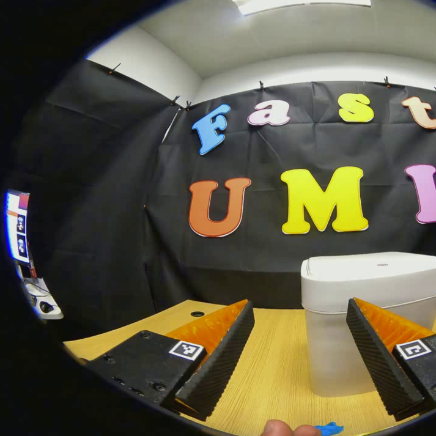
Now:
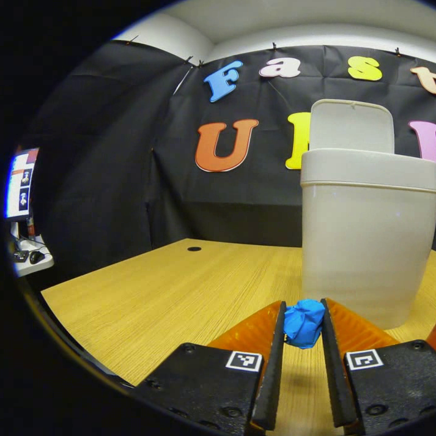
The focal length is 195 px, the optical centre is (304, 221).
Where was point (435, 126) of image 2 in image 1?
[432, 168]
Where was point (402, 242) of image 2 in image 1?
hidden
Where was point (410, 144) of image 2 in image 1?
[408, 194]
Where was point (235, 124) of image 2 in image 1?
[226, 183]
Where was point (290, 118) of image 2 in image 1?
[283, 176]
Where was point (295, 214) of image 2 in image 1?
[294, 281]
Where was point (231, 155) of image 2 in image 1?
[225, 219]
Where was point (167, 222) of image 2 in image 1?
[168, 285]
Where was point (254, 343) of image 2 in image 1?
on the gripper
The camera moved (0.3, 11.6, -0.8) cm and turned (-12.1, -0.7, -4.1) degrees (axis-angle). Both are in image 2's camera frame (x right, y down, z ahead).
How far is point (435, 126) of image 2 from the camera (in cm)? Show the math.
Same point in image 1: (432, 168)
Lens distortion: too large to triangulate
Depth by eye ≈ 62.0 cm
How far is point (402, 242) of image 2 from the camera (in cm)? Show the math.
Same point in image 1: hidden, so can't triangulate
Depth by eye ≈ 20.4 cm
